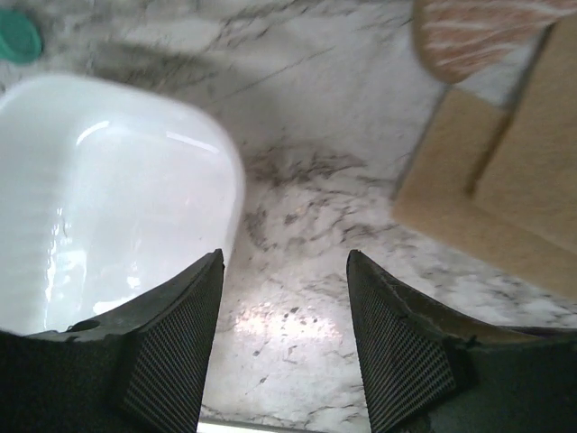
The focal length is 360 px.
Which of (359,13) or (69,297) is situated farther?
(69,297)

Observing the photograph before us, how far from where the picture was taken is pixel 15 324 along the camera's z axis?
11.31 inches

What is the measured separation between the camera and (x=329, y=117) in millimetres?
257

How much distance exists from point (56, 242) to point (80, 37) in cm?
15.9

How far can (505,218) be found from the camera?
0.760ft

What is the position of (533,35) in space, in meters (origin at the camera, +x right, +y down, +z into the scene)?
(0.166, -0.125, 0.239)

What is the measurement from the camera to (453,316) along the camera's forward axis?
8.2 centimetres

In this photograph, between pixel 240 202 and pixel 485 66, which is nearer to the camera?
pixel 240 202

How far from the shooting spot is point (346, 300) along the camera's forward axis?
0.883ft

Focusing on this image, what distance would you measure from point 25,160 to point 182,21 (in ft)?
0.49

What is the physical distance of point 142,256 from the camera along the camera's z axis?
0.897ft

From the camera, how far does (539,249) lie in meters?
0.24

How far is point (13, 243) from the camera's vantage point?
11.08 inches

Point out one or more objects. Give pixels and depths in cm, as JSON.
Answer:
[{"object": "teal capsule", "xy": [16, 36], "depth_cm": 24.6}]

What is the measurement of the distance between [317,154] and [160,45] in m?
0.14

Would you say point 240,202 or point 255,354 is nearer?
point 240,202

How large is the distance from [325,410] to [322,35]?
0.933ft

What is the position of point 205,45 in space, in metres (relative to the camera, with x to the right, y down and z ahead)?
(-0.063, -0.127, 0.258)
